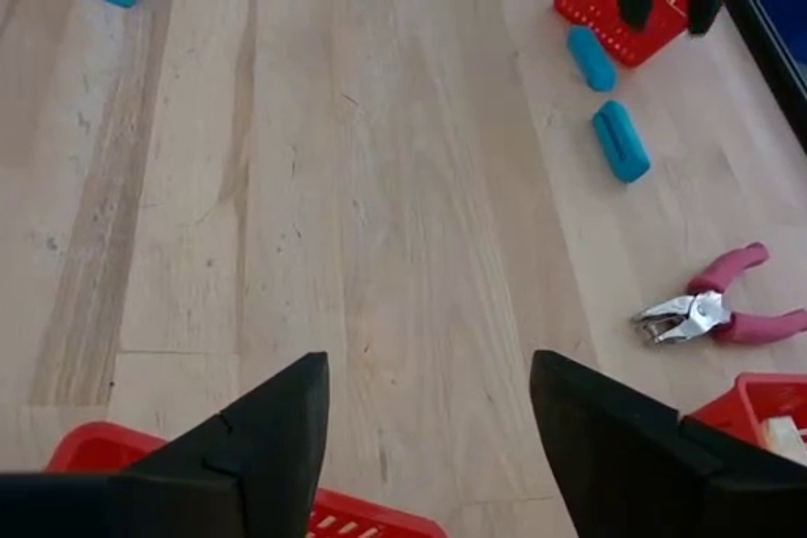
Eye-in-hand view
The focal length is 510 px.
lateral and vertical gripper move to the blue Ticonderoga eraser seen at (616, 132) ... right by 15 centimeters, up by 3 centimeters
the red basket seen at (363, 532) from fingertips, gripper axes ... left by 2 centimeters, down by 7 centimeters, forward by 2 centimeters
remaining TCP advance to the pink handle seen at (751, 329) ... 18 centimeters
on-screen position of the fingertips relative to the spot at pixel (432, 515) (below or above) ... above
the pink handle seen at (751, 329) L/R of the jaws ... right
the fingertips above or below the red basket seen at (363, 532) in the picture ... above
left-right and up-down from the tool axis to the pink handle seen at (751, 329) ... right by 21 centimeters, down by 7 centimeters
